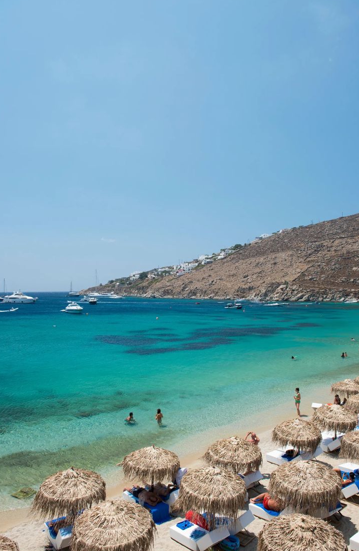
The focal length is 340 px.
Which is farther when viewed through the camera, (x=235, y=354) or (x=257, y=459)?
(x=235, y=354)

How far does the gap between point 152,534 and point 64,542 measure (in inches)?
101

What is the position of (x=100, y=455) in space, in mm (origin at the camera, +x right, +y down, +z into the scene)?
(-2909, 6701, 12502)

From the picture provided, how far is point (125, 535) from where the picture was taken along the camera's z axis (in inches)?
231

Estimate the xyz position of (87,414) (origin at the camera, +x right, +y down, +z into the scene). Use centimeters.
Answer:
(-453, 691, 1669)

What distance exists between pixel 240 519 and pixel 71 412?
11.6 meters

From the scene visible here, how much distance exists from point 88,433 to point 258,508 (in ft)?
28.3

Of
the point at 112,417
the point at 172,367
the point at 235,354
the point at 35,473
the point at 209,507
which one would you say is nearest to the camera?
the point at 209,507

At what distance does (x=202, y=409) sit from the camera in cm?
1709

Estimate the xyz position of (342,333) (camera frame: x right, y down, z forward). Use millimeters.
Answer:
(20488, 7449, 42369)

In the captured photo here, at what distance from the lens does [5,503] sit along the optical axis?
9.68m

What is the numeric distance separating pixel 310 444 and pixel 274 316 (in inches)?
2234

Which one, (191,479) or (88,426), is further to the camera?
(88,426)

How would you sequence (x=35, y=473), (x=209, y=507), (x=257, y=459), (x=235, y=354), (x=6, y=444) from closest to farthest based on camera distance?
(x=209, y=507) → (x=257, y=459) → (x=35, y=473) → (x=6, y=444) → (x=235, y=354)

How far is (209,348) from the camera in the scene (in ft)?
111

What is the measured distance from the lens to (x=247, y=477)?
950cm

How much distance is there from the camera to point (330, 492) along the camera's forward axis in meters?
7.41

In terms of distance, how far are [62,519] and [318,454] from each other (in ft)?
26.5

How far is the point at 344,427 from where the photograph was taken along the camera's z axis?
37.8ft

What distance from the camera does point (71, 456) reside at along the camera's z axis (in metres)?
12.5

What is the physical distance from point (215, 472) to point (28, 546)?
183 inches

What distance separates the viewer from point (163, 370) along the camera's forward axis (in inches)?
995
